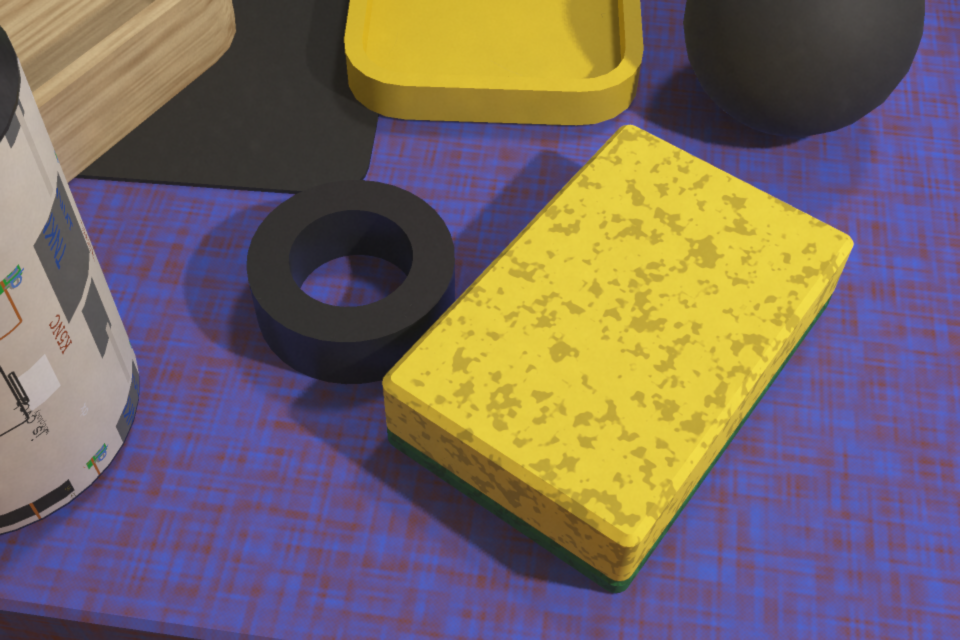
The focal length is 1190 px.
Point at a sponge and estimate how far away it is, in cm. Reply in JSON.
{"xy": [614, 351], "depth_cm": 27.9}
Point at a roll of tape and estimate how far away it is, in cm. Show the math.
Pixel: (335, 235)
Opposite edges: (274, 351), (418, 197)
Size in the image = sqrt((418 - 274)**2 + (351 - 197)**2) = 211 px
Real size ~ 5.6 cm
Distance from the camera = focal length * real size / size in the image = 1190 * 5.6 / 211 = 31.6 cm
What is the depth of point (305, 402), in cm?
30.2
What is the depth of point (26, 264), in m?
0.227
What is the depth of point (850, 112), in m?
0.328
